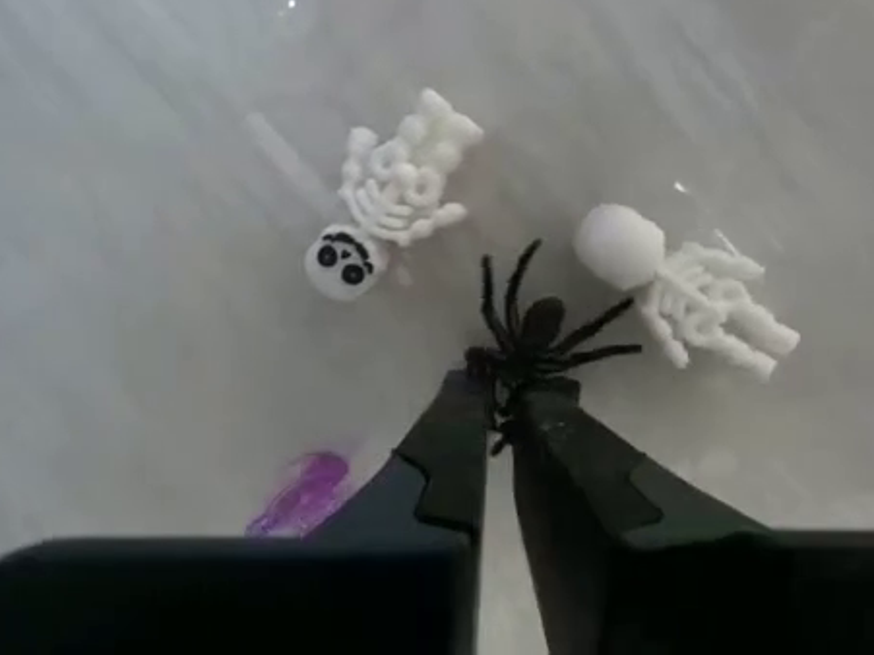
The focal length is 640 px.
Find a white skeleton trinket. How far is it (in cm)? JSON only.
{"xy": [685, 283], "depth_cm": 9.5}
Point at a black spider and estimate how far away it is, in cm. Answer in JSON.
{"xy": [530, 357], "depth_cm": 10.6}
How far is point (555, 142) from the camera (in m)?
0.100
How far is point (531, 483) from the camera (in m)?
0.089
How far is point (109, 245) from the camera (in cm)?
11.3
